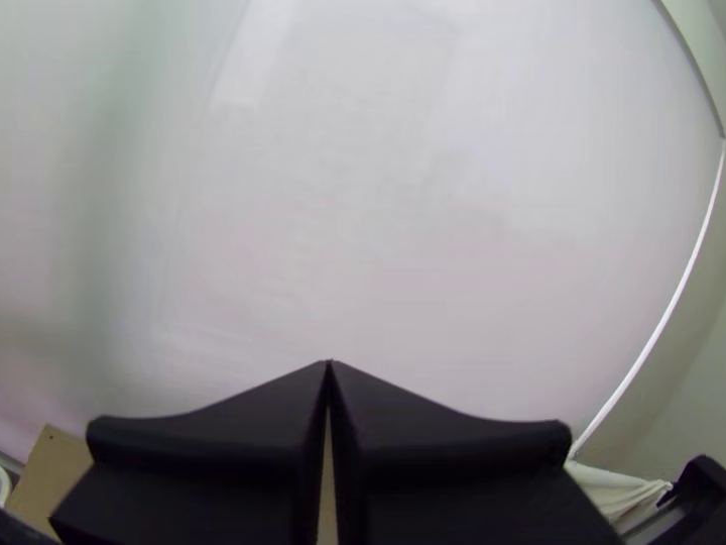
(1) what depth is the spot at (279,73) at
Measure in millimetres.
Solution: 337
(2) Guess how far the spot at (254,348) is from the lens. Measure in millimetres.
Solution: 473
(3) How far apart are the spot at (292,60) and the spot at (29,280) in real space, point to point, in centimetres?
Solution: 48.2
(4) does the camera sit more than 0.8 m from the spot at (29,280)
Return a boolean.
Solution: false
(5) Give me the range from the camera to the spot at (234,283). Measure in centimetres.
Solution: 42.6
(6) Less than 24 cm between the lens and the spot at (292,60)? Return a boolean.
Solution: false
